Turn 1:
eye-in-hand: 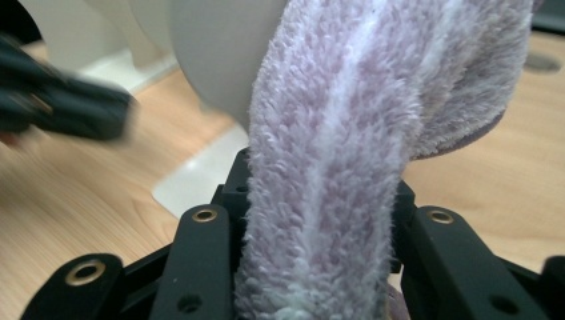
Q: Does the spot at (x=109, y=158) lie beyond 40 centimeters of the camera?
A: no
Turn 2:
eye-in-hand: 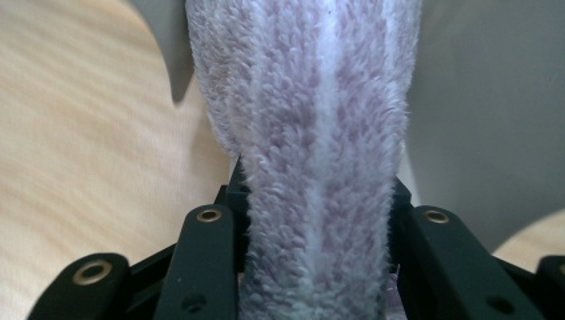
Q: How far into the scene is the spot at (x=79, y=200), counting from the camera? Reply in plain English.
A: The spot at (x=79, y=200) sits about 11.1 centimeters away.
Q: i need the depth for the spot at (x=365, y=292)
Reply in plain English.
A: 6.8 centimeters, roughly.
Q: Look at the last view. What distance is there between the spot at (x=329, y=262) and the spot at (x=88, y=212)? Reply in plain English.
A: Looks like 9.5 centimeters.
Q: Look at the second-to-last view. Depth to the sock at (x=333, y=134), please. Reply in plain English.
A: Estimated at 6.4 centimeters.
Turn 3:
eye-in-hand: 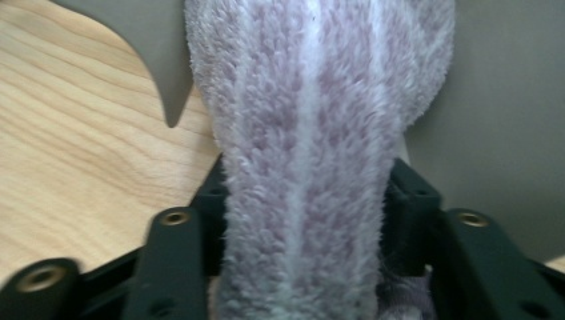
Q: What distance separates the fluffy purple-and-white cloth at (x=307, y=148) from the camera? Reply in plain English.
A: Around 6.7 centimeters.
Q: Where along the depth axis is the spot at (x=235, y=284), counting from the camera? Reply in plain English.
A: Its depth is about 6.9 centimeters.
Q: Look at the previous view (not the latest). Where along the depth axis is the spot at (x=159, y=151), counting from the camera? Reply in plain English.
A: Depth: 12.6 centimeters.
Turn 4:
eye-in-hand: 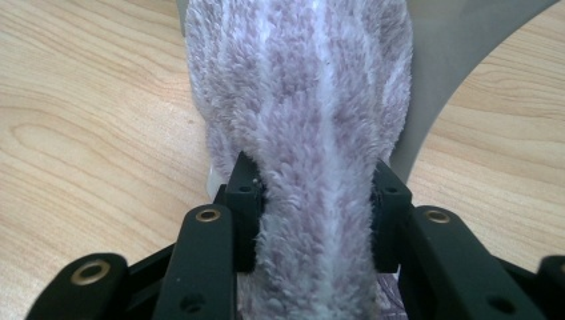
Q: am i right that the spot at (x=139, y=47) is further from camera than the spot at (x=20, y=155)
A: yes
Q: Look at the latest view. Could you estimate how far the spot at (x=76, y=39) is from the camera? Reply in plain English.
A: Approximately 16.3 centimeters.
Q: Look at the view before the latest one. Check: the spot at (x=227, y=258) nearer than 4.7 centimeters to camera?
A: no
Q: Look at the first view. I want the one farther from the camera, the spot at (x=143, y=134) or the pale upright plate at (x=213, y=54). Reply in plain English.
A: Probably the spot at (x=143, y=134).
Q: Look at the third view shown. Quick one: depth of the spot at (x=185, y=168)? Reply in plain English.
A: About 12.4 centimeters.
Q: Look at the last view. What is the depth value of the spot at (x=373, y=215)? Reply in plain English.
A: I'd say 7.6 centimeters.
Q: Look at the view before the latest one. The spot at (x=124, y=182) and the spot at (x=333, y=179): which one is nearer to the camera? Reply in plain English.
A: The spot at (x=333, y=179) is the nearer one.
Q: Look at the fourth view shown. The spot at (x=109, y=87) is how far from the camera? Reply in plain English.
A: The camera is 15.0 centimeters from the spot at (x=109, y=87).
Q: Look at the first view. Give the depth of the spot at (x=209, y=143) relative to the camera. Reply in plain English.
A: Approximately 24.5 centimeters.
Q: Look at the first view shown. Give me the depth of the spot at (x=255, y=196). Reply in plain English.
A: Approximately 7.2 centimeters.
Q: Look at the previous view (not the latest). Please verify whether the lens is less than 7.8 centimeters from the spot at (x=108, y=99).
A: no
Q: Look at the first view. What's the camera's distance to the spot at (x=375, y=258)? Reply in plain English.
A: 6.7 centimeters from the camera.
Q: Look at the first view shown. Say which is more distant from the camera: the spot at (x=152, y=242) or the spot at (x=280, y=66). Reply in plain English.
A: Probably the spot at (x=152, y=242).
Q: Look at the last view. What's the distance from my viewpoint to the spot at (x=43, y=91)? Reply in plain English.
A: That's 14.6 centimeters.
